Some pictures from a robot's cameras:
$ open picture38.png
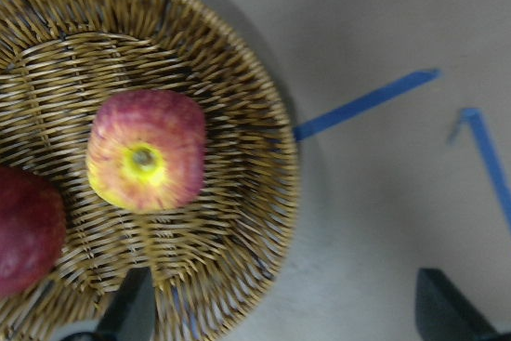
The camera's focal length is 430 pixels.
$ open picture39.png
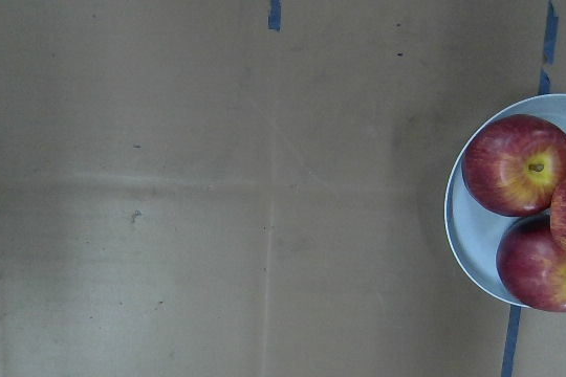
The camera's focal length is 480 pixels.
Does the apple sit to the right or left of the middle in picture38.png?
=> left
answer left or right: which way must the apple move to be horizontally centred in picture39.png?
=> left
